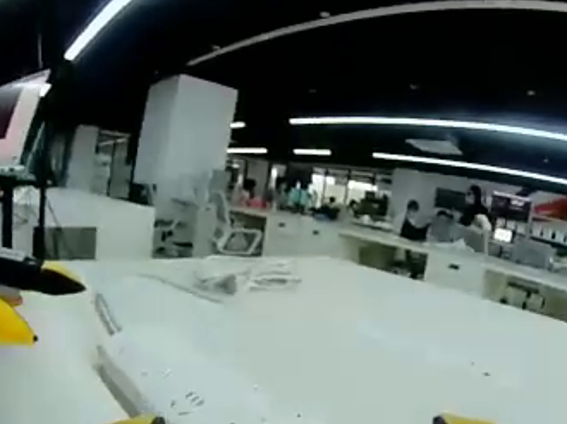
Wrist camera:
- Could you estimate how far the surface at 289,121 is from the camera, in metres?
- ~5.676 metres.
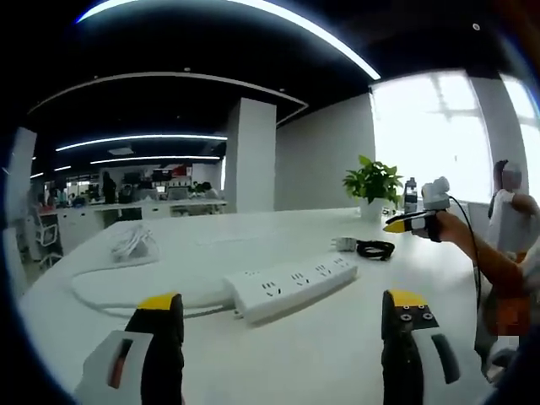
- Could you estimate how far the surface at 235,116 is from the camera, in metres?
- ~2.743 metres.
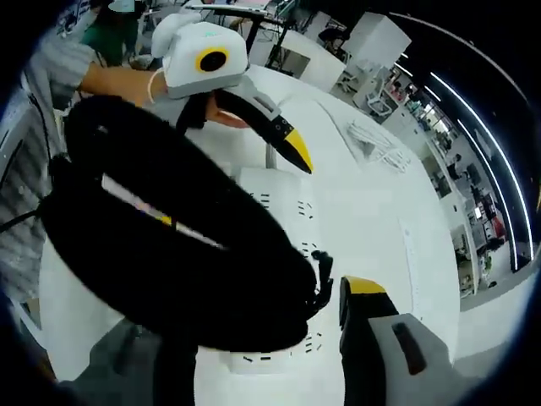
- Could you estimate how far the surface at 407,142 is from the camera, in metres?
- ~1.869 metres.
